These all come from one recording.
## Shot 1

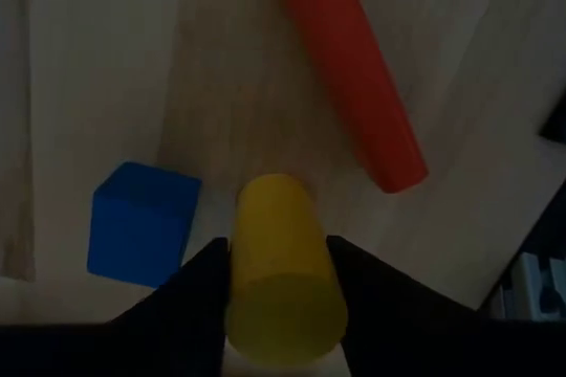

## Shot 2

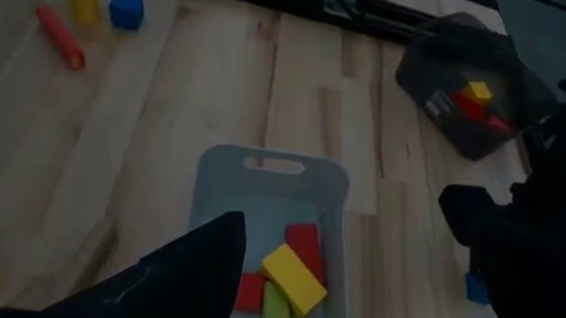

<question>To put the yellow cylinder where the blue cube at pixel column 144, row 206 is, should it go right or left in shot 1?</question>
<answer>Left.</answer>
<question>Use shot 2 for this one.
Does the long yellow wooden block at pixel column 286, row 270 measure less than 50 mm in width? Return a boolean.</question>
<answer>True</answer>
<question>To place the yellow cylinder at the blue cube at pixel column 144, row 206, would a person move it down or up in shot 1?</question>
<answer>Up.</answer>
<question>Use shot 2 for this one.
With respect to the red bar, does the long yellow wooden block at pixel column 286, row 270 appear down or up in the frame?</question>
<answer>Down.</answer>
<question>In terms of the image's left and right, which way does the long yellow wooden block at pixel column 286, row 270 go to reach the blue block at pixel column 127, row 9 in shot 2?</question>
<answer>Left.</answer>
